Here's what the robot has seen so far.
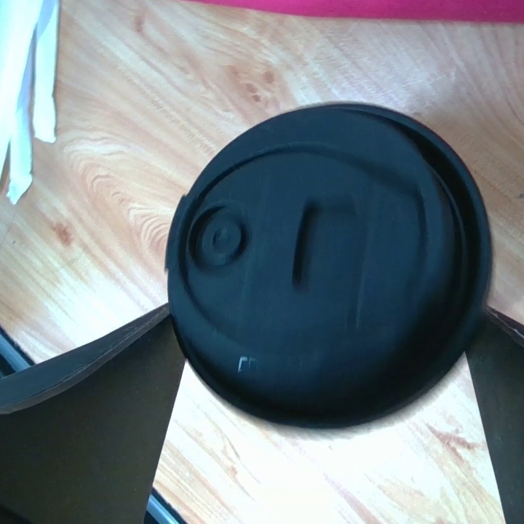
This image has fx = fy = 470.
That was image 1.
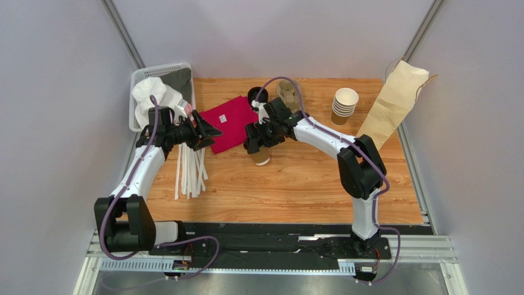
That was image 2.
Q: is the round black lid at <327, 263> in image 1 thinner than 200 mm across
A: yep
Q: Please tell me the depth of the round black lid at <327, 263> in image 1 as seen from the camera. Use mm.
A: 112 mm
